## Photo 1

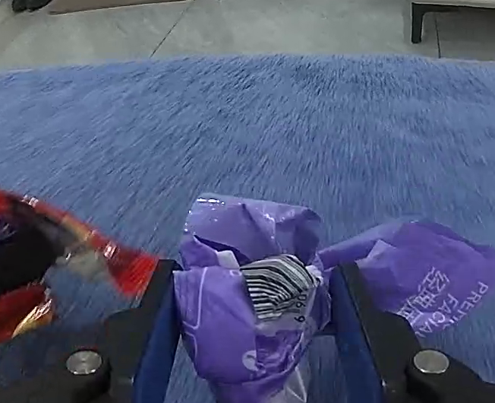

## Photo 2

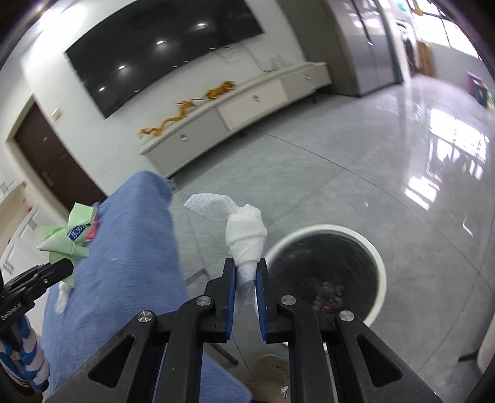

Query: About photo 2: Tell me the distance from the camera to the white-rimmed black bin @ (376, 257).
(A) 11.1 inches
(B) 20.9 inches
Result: (A) 11.1 inches
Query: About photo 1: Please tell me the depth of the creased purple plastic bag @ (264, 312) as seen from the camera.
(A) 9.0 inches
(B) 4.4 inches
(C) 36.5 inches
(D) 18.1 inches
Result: (B) 4.4 inches
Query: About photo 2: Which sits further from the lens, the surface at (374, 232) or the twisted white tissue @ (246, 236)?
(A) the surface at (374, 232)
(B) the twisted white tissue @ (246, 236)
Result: (A) the surface at (374, 232)
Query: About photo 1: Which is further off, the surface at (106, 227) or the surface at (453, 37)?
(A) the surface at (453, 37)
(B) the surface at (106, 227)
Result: (A) the surface at (453, 37)
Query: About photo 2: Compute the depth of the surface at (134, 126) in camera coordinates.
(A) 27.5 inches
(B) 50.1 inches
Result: (B) 50.1 inches
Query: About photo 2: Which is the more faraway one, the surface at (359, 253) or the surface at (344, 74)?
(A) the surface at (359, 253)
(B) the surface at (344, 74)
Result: (B) the surface at (344, 74)
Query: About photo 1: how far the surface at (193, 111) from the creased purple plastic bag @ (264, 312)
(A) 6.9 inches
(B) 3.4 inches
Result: (A) 6.9 inches
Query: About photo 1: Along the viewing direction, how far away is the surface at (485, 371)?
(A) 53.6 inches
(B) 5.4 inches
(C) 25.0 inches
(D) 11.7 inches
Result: (B) 5.4 inches
